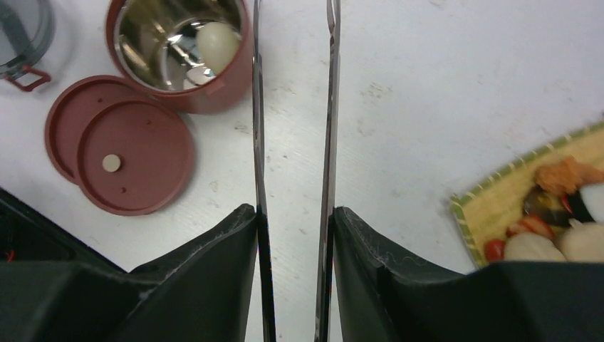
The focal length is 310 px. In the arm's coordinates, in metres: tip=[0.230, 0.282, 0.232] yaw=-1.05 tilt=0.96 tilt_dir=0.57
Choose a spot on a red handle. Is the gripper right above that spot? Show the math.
Red handle: at (30, 70)
Spot straight below the gripper: (309, 201)
Error right in the picture: about -0.336 m
Error up in the picture: about 0.158 m
Picture right, in the arm's axes = (cos(yaw), sin(yaw)) = (cos(-1.05), sin(-1.05)) = (0.498, -0.867)
Picture up, in the arm's axes = (-sin(yaw), cos(yaw)) = (0.867, 0.498)
Move = error right * picture right + error up * picture up = -0.336 * (0.498, -0.867) + 0.158 * (0.867, 0.498) = (-0.030, 0.370) m
Target = tip + move = (0.230, 0.282) + (-0.030, 0.370) = (0.200, 0.652) m
Distance to move = sqrt((-0.030)^2 + 0.370^2) = 0.371 m
Lined up (within 0.02 m)? 0.371 >= 0.02, so no
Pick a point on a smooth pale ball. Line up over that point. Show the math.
Smooth pale ball: at (219, 42)
Spot straight below the gripper: (309, 201)
Error right in the picture: about -0.102 m
Error up in the picture: about 0.183 m
Picture right, in the arm's axes = (cos(yaw), sin(yaw)) = (cos(-1.05), sin(-1.05)) = (0.498, -0.867)
Picture up, in the arm's axes = (-sin(yaw), cos(yaw)) = (0.867, 0.498)
Move = error right * picture right + error up * picture up = -0.102 * (0.498, -0.867) + 0.183 * (0.867, 0.498) = (0.108, 0.180) m
Target = tip + move = (0.230, 0.282) + (0.108, 0.180) = (0.338, 0.462) m
Distance to move = sqrt(0.108^2 + 0.180^2) = 0.210 m
Lined up before the move (within 0.02 m)? 0.210 >= 0.02, so no
